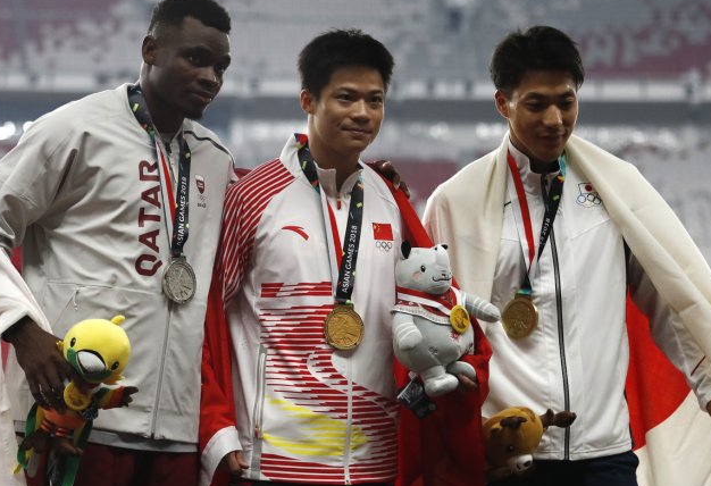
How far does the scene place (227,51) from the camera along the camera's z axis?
16.1ft

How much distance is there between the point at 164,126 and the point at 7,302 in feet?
2.84

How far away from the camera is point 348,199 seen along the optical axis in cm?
471

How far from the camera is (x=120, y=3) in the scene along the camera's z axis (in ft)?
141

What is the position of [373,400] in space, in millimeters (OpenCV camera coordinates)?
(39, 346, 4391)

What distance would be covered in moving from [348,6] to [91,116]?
39.1 m

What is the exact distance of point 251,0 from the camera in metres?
43.5

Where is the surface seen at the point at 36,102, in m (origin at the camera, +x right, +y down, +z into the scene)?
(-6.36, -2.80, 39.84)

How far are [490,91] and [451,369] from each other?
36.0 meters

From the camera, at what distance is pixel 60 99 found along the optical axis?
39.8 meters

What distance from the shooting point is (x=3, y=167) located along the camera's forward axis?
4426 mm

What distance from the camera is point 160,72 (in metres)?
4.79

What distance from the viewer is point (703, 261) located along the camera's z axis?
490cm

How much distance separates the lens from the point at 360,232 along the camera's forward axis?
15.0ft

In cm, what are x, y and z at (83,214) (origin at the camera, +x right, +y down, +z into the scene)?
(-62, -7, 455)

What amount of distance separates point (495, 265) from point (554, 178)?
0.32 metres

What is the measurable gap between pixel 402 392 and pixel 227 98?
35445mm

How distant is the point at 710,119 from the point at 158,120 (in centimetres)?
3724
